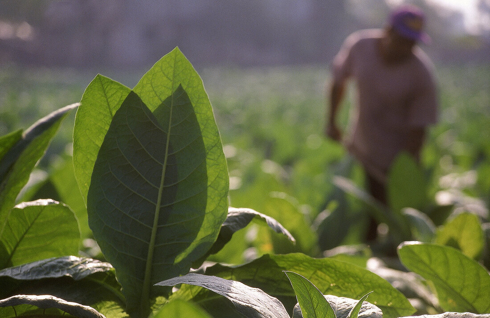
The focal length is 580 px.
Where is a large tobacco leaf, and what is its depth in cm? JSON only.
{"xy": [159, 182], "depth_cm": 102.8}
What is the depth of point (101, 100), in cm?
100.5
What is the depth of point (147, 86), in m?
1.009
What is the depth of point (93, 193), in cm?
102.0
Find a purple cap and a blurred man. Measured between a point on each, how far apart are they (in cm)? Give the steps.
Purple cap: pixel (410, 23), depth ≈ 243.9 cm
Blurred man: pixel (385, 94), depth ≈ 260.4 cm
Gap across the image ≈ 28.8 cm
Depth gap = 260.4 − 243.9 = 16.5 cm
Straight-line distance = √(gap across the image² + depth gap²) = √(28.8² + 16.5²) = 33.2 cm
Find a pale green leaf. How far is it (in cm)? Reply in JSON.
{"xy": [93, 125], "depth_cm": 101.2}
